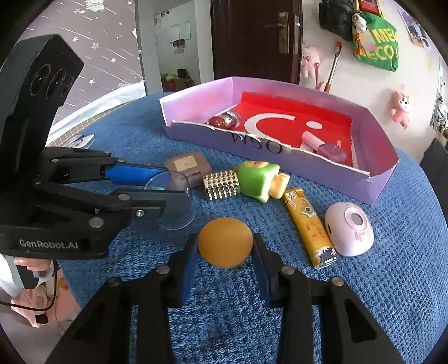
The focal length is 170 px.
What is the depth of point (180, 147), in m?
0.242
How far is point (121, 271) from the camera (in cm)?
11.4
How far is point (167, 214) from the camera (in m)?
0.114
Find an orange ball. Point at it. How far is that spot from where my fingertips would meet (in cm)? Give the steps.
Where the fingertips would meet: pixel (226, 241), depth: about 12.9 cm
Orange ball: pixel (224, 244), depth: about 11.2 cm
Ahead = object depth - fingertip depth = 11.2 - 12.9 = -1.7 cm
Right of the fingertips: about -0.1 cm
Down from the fingertips: about -0.3 cm
Total distance = sqrt(ahead^2 + right^2 + down^2) = sqrt((-1.7)^2 + (-0.1)^2 + (-0.3)^2) = 1.7 cm
